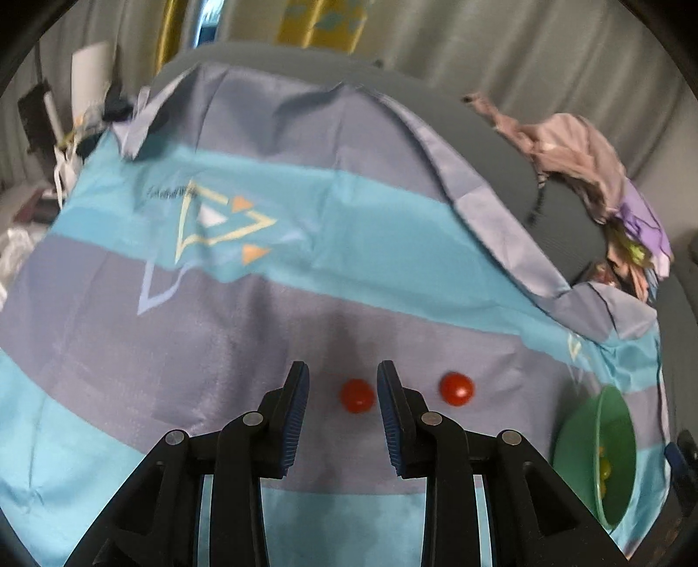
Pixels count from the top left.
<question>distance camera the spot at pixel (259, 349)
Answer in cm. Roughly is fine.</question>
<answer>20</answer>
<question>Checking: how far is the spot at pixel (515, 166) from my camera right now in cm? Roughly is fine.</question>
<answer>38</answer>
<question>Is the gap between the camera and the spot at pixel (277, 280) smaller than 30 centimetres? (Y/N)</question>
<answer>Y.</answer>
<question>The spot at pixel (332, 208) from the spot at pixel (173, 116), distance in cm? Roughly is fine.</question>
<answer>32</answer>
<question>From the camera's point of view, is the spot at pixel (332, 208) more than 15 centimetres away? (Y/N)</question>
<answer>Y.</answer>
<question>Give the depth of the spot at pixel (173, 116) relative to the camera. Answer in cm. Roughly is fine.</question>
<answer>29</answer>
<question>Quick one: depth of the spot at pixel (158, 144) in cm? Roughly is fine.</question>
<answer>31</answer>
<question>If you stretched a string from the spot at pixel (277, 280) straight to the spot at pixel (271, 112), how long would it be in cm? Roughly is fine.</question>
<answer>27</answer>
